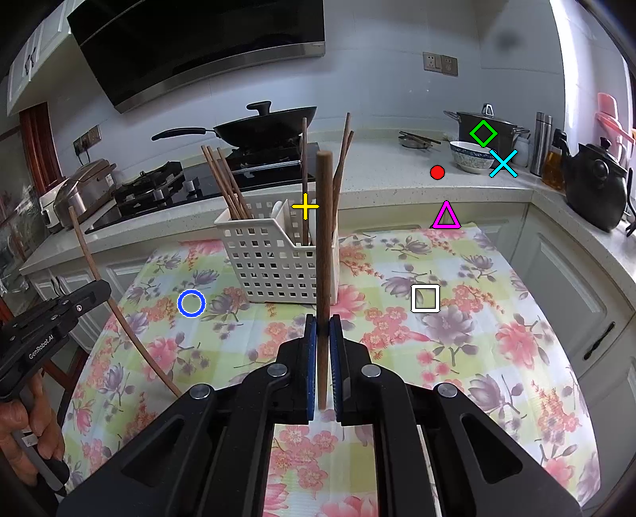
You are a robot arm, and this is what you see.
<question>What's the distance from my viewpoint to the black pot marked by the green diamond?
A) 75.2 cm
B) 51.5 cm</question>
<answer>B)</answer>
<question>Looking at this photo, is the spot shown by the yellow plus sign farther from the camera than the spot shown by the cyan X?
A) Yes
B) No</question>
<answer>B)</answer>
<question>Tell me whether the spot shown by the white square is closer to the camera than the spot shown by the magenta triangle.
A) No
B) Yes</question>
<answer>B)</answer>
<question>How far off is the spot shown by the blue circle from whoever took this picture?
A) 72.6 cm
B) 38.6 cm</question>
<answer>B)</answer>
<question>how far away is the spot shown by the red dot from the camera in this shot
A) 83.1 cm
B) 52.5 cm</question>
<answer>B)</answer>
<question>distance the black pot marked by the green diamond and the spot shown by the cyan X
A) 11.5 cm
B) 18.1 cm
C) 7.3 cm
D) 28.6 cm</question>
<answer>A)</answer>
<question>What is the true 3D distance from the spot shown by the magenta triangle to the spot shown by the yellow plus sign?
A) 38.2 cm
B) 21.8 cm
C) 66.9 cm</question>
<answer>A)</answer>
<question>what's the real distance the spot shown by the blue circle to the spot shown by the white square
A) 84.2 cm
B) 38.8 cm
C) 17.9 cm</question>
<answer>B)</answer>
